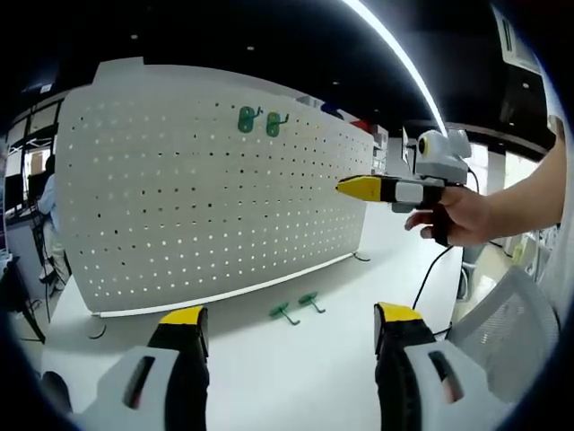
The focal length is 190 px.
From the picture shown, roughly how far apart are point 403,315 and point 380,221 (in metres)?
1.070

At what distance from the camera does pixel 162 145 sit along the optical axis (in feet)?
0.669

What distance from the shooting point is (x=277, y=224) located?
361 millimetres

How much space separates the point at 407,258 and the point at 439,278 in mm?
154

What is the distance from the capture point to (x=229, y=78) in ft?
7.222

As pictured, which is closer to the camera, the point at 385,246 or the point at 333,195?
the point at 333,195

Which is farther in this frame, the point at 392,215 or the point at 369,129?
the point at 369,129

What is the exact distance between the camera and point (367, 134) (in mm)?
470

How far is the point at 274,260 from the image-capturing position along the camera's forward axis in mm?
380

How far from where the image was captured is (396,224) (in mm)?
990

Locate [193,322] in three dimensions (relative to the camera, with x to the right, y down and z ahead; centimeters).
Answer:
(-5.1, 5.4, 8.0)

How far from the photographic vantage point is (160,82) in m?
0.166

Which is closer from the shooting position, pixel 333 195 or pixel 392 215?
pixel 333 195

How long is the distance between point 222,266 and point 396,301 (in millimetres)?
366

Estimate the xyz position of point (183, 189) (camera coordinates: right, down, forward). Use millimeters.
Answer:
(-152, -42, 241)

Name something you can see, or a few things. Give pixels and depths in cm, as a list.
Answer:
- white table [269, 359]: 20.8 cm
- white perforated mounting board [206, 180]: 25.9 cm

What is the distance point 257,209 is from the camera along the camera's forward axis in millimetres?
326

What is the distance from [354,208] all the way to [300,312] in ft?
1.065
